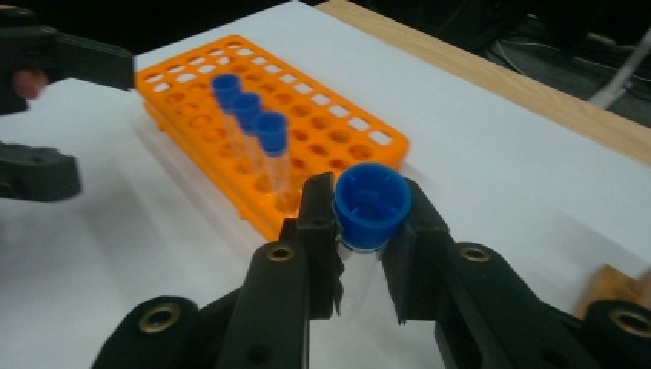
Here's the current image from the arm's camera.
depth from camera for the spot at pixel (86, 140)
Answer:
Estimated at 12.8 inches.
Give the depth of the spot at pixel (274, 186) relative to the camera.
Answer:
The depth is 7.8 inches.
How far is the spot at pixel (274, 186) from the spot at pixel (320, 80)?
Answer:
Around 9.0 inches.
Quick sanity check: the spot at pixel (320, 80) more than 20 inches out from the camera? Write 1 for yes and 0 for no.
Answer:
0
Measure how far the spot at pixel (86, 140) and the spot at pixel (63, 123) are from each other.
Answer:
Straight line: 1.7 inches.
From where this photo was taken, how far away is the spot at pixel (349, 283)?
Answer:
Estimated at 4.1 inches.
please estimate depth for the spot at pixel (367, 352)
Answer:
Looks like 7.9 inches.
